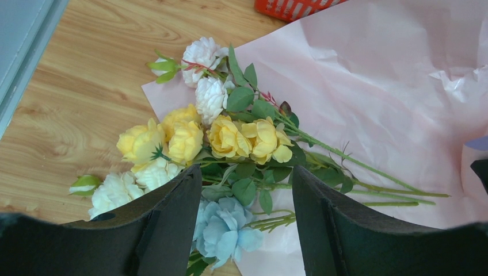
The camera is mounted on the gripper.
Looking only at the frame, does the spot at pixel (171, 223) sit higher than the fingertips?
no
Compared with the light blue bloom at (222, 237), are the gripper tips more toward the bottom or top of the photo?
top
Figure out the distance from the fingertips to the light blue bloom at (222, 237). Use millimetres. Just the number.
134
